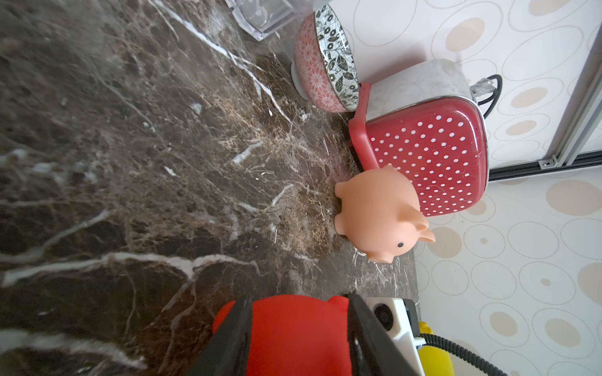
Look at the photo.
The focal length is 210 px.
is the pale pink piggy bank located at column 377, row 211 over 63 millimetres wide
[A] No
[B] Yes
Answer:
B
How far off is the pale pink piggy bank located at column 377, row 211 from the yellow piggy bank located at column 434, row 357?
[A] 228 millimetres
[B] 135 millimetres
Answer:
A
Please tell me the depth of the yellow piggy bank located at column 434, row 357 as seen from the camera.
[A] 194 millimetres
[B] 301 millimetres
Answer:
B
